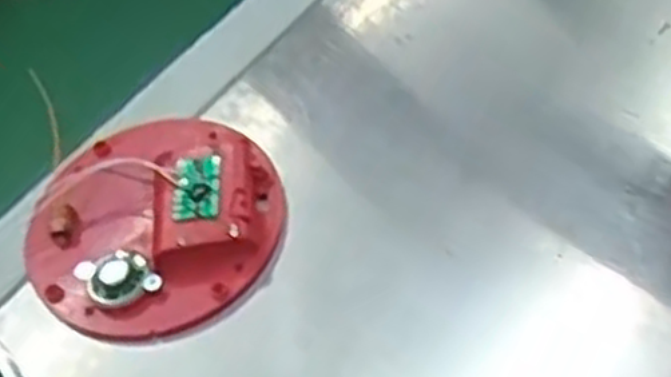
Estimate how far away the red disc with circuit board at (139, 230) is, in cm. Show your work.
Endpoints: (25, 231), (284, 230)
True size ≈ 12.7 cm
Apparent size = √((284 − 25)² + (231 − 230)²) = 259 px
Focal length ≈ 930 px
Depth = focal length × true size ÷ apparent size = 930 × 12.7 ÷ 259 = 45.6 cm
